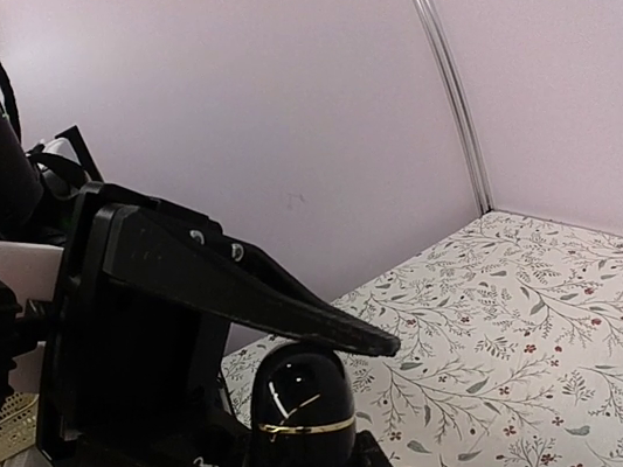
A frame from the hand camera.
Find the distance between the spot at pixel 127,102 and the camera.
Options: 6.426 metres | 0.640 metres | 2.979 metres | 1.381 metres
0.640 metres
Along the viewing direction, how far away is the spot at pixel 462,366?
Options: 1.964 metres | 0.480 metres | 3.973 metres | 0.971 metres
0.480 metres
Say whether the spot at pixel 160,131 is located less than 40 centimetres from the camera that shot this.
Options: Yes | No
No
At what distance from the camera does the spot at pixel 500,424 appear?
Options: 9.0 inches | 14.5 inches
14.5 inches
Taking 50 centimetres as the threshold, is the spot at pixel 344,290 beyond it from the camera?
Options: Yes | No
Yes
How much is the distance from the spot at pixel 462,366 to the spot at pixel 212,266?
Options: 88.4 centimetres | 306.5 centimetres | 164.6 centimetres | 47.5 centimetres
47.5 centimetres
